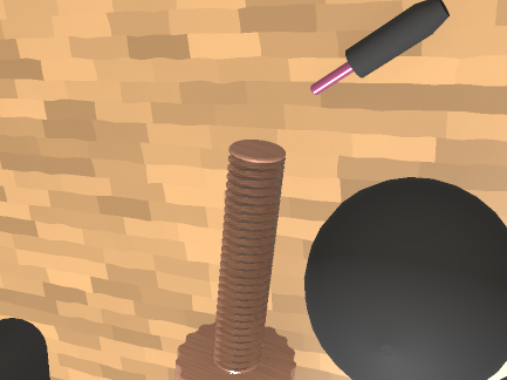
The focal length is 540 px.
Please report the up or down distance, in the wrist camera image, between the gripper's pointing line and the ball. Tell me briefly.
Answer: Around 0.4 centimeters up, I think.
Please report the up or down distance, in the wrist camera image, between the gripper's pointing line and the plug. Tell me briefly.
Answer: Around 6.6 centimeters up, I think.
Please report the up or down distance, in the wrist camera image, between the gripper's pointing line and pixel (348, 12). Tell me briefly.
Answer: Around 7.6 centimeters up, I think.
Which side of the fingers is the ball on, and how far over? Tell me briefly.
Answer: Looks like 2.7 centimeters to the right.
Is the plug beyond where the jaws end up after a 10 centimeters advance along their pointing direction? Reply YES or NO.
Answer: NO
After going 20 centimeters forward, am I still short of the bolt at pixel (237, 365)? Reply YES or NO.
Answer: NO
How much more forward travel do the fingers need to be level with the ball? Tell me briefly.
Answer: 2.8 centimeters in the pointing direction.
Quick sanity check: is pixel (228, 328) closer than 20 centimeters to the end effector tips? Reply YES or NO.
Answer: YES
